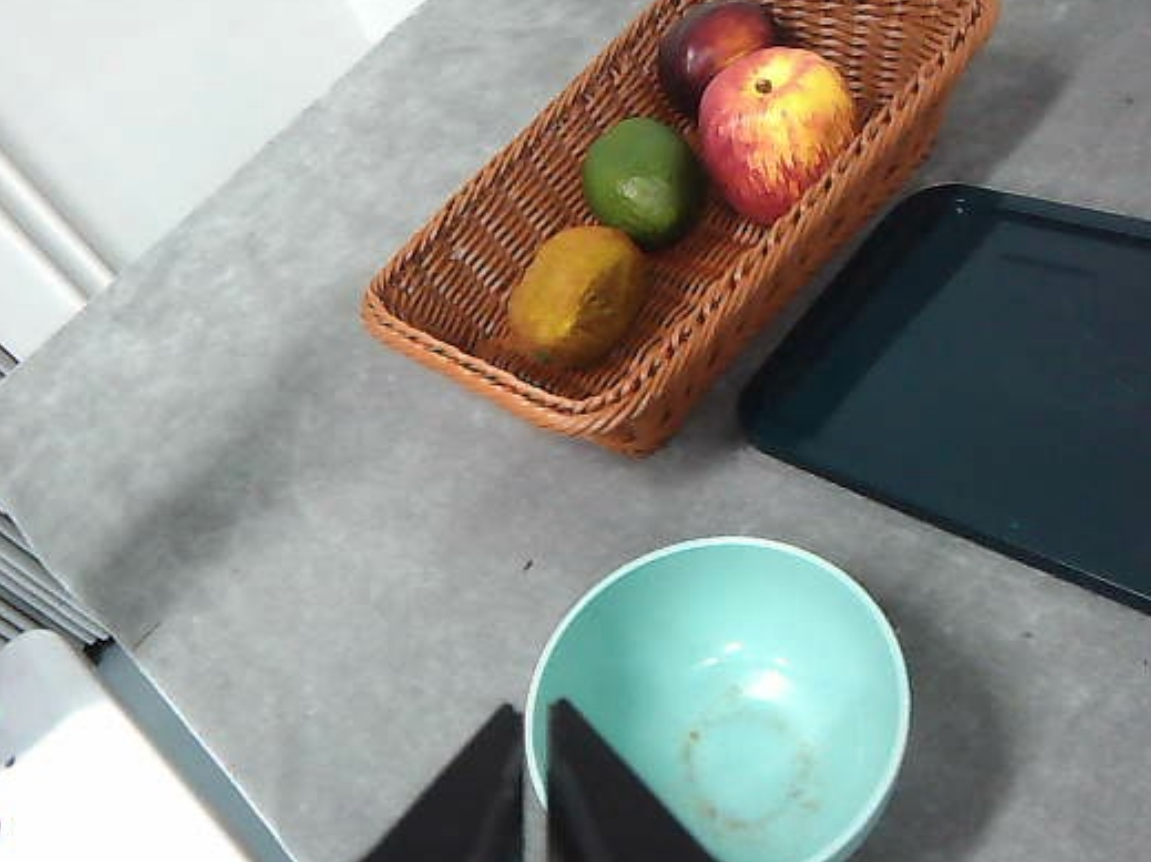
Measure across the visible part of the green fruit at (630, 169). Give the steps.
Actual span ≈ 6.5 cm
Edge pixels: (598, 137), (688, 226)
Apparent span = √((688 - 598)² + (226 - 137)²) = 127 px
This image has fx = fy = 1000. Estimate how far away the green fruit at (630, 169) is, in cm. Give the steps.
Depth = focal length · actual span / apparent span = 1000 · 6.5 / 127 = 51.2 cm
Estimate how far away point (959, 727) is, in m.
0.330
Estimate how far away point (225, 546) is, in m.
0.527
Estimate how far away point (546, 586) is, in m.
0.429
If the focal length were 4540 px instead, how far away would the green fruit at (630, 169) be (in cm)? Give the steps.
Depth = focal length · actual span / apparent span = 4540 · 6.5 / 127 = 232.4 cm
